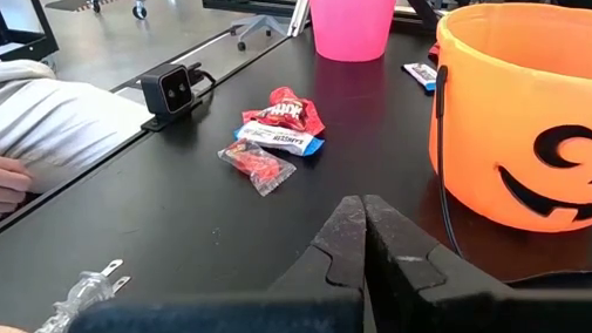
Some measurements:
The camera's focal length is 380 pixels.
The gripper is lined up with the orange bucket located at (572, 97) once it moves 13 centimeters to the right and 1 centimeter up.
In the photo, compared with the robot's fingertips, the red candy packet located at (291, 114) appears higher.
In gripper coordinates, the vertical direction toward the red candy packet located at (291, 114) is down.
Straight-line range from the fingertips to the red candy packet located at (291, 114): 30 centimeters.
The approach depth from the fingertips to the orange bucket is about 11 centimeters.
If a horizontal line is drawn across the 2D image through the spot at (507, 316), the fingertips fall above it.
